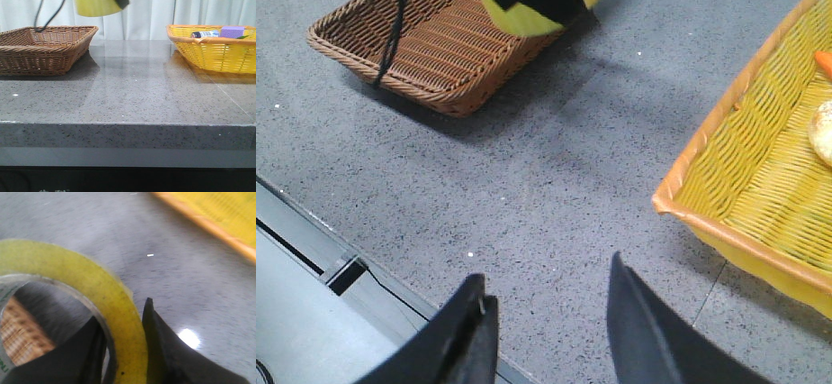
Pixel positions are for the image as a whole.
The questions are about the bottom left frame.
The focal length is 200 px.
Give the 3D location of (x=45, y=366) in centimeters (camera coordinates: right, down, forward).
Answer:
(-2.6, 2.7, 6.2)

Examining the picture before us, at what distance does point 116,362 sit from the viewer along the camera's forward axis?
0.300 ft

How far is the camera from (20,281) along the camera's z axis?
0.085m

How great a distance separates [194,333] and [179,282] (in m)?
0.068

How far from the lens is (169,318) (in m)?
0.260

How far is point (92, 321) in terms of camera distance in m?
0.100

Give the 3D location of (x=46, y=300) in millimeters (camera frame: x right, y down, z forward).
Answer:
(-115, 30, 278)

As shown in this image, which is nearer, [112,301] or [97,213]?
[112,301]

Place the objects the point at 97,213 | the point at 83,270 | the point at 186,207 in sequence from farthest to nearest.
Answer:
the point at 97,213
the point at 186,207
the point at 83,270

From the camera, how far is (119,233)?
290mm

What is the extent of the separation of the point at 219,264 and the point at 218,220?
5.9 cm

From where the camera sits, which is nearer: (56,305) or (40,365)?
(40,365)

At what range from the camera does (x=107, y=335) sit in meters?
0.091

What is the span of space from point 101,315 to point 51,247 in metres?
0.037

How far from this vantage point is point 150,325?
10.2 centimetres

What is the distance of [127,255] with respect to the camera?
0.282m

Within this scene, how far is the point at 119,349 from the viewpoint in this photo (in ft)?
0.300

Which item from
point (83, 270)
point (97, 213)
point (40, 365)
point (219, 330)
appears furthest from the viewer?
point (97, 213)

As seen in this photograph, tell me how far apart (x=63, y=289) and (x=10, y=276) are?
0.022 meters

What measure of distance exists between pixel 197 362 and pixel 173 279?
0.207 m

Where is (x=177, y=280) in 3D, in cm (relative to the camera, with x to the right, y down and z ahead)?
(6.7, 0.2, 26.9)

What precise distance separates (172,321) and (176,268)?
2.84 inches

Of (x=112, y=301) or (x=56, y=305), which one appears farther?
(x=56, y=305)
